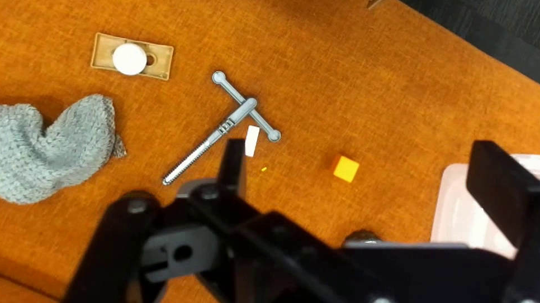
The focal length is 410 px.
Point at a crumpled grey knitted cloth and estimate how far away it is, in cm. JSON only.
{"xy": [20, 153], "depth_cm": 43.7}
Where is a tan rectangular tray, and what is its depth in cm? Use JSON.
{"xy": [163, 68], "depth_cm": 52.1}
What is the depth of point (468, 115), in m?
0.553
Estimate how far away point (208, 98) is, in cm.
52.7
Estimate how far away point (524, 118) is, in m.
0.575
